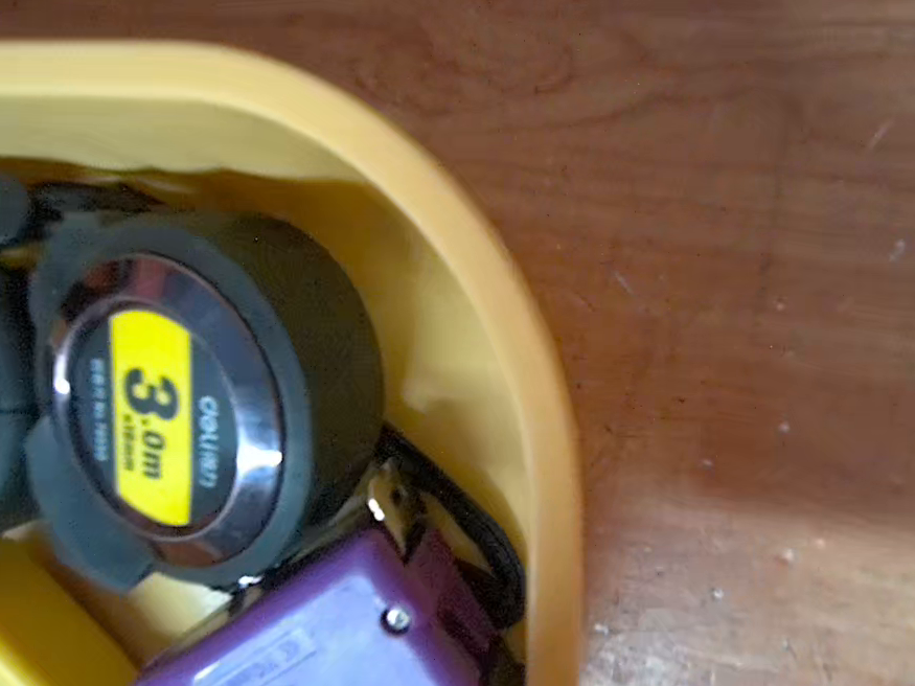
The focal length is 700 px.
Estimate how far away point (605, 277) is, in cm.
14.0
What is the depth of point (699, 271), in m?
0.14
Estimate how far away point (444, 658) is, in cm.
12.1
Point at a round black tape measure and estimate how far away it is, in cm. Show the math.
Location: (209, 349)
Edges: (204, 213), (204, 582)
Size in the image = 582 - 213 = 369 px
Physical size ~ 5.7 cm
Depth = focal length * physical size / size in the image = 700 * 5.7 / 369 = 10.8 cm
